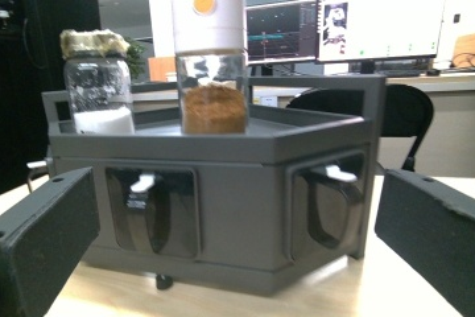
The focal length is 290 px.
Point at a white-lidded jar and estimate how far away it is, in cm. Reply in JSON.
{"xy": [207, 20], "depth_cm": 22.0}
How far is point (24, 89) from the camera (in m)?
1.487
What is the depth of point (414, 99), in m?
0.860
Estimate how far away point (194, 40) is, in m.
0.226
